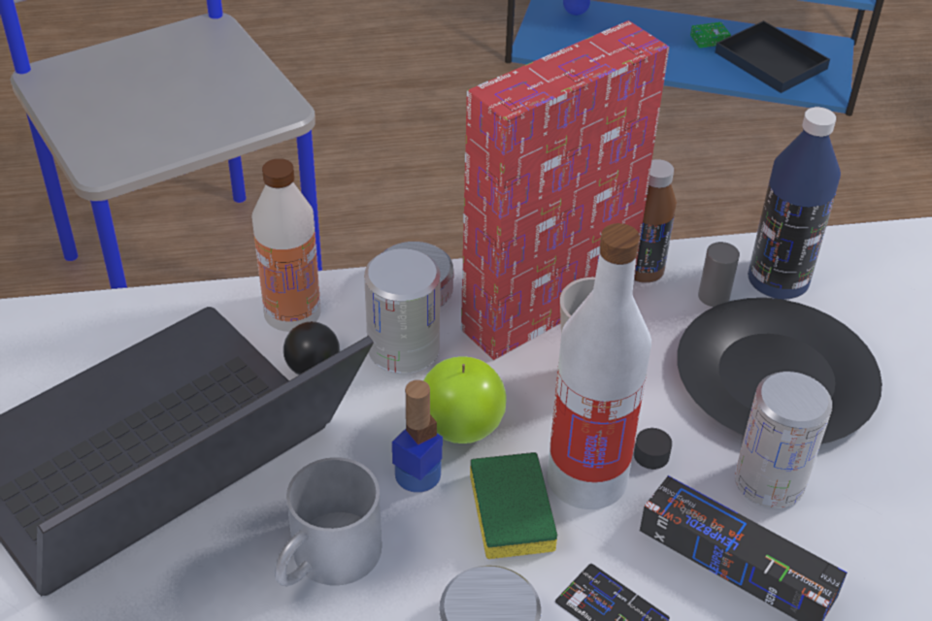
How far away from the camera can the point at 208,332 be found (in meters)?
1.334

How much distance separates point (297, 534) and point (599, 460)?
10.68 inches

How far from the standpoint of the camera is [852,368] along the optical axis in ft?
4.327

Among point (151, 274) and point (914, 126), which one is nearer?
point (151, 274)

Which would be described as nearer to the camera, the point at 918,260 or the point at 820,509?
the point at 820,509

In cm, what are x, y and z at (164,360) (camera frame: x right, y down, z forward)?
(-30.2, 5.0, 130.5)

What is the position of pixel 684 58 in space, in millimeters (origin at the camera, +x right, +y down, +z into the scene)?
(547, -629, 3249)

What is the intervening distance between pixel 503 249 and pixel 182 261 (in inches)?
62.96

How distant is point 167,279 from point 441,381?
156.8cm

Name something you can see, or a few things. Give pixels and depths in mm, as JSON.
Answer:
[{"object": "bottle", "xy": [656, 223], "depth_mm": 1359}, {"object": "mug", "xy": [332, 506], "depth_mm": 1179}]

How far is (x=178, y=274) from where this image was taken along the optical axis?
267.1cm

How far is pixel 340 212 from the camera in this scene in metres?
2.823

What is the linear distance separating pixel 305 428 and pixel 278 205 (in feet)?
0.712

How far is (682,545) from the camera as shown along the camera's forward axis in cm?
115.5

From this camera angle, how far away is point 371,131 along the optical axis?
303.3 cm

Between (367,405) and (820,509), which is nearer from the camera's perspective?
(820,509)

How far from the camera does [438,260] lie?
54.56 inches

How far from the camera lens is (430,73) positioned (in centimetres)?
320.9
